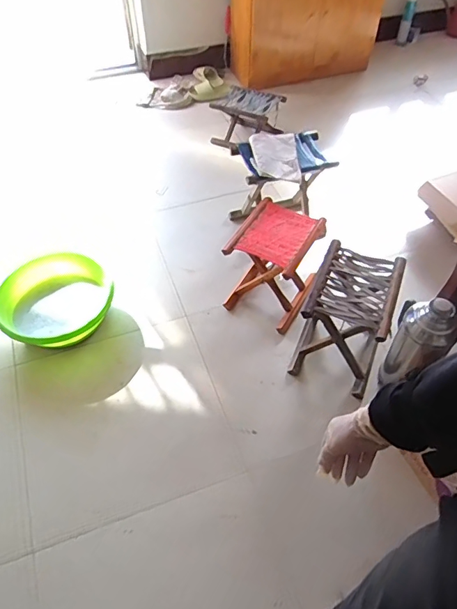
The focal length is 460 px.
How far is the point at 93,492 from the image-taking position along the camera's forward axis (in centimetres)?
135.7

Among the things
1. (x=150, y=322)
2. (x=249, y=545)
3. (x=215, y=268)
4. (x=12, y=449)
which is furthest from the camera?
(x=215, y=268)

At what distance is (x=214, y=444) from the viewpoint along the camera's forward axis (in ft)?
4.67

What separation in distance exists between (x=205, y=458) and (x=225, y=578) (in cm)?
31.9

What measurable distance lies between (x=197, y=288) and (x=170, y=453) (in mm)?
674

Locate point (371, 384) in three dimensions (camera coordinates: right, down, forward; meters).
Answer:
(0.480, 0.267, 1.559)

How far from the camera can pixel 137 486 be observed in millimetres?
1371

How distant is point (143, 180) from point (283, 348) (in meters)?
1.26

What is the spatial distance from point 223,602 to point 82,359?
878mm

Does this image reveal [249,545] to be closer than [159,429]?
Yes

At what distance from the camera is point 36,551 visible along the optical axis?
124.6 cm

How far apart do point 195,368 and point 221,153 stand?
52.93 inches

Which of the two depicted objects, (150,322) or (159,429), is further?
(150,322)

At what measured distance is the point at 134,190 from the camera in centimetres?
237.1

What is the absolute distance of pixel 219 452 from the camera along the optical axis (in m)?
1.41

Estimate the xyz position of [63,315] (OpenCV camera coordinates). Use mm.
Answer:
(-622, 41, 1747)

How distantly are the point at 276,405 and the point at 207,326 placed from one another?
1.331 feet

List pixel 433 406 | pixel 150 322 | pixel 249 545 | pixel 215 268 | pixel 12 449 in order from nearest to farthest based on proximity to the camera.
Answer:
pixel 433 406 < pixel 249 545 < pixel 12 449 < pixel 150 322 < pixel 215 268

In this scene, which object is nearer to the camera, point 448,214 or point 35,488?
point 35,488

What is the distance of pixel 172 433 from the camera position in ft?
4.77

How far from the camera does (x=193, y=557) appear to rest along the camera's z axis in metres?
1.25

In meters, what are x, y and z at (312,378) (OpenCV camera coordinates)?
(0.288, 0.254, 1.594)

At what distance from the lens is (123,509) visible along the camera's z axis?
4.360 ft
